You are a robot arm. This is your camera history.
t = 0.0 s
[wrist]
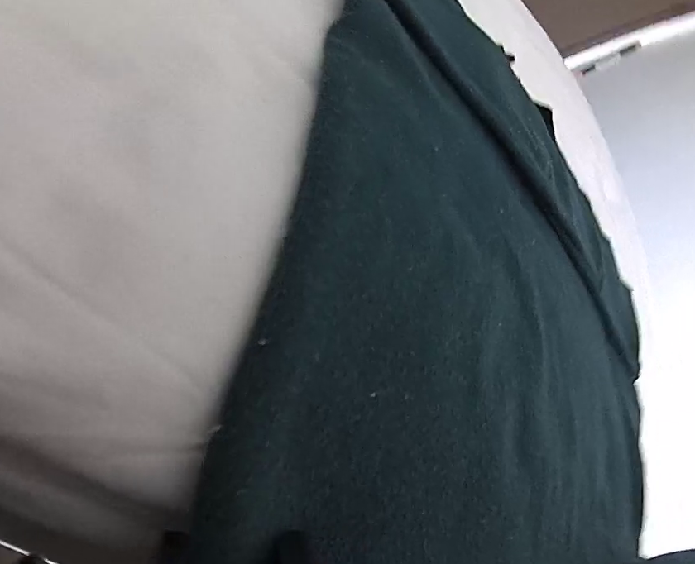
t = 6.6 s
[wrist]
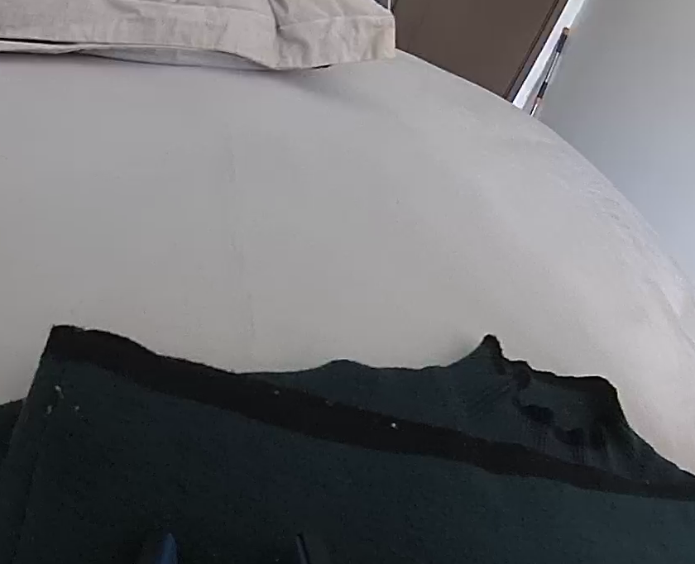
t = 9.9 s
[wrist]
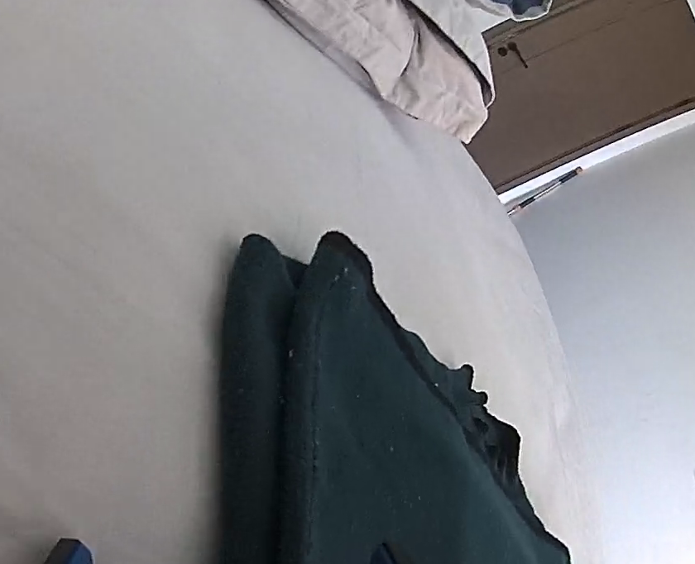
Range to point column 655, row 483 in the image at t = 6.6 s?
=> 24.2 centimeters
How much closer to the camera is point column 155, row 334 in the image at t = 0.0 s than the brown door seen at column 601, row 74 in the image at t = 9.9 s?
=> 227.5 centimeters
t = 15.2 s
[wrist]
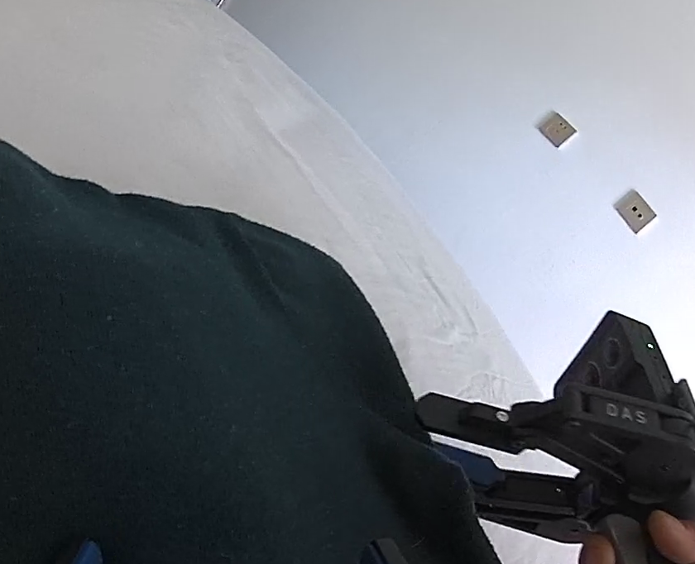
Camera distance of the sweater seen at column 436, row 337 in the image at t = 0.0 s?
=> 16.5 centimeters
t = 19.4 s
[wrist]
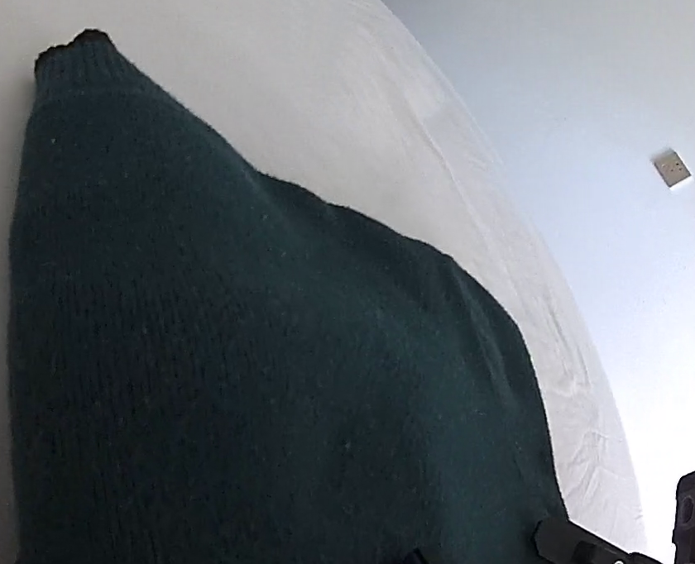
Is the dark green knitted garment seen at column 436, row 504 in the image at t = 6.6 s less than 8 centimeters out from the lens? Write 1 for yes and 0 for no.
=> 0
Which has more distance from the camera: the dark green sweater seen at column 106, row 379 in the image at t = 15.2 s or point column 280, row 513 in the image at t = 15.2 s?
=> point column 280, row 513 in the image at t = 15.2 s
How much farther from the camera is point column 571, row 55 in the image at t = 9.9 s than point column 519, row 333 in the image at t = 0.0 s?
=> 212.0 centimeters
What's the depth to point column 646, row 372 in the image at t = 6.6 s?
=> 36.7 centimeters
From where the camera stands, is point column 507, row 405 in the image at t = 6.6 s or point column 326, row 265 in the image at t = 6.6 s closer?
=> point column 507, row 405 in the image at t = 6.6 s
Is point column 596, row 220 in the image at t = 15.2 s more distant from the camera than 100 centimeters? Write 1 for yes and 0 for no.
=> 1
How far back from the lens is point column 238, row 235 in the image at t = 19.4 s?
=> 13.5 centimeters
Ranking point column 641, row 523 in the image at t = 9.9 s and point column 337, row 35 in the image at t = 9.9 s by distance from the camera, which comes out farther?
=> point column 641, row 523 in the image at t = 9.9 s
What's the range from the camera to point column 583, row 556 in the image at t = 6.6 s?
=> 17.1 centimeters
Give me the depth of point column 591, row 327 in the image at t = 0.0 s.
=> 33.4 centimeters
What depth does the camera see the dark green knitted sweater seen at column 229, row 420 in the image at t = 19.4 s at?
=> 9.3 centimeters
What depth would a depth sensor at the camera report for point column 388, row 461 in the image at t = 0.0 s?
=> 13.2 centimeters
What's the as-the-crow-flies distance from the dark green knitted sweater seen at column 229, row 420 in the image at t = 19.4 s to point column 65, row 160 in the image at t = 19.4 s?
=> 8.6 centimeters
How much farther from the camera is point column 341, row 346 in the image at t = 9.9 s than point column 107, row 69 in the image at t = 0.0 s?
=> 9.4 centimeters
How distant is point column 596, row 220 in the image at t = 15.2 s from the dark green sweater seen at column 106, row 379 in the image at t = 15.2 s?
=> 155.2 centimeters
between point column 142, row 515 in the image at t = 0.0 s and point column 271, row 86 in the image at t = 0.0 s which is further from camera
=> point column 271, row 86 in the image at t = 0.0 s
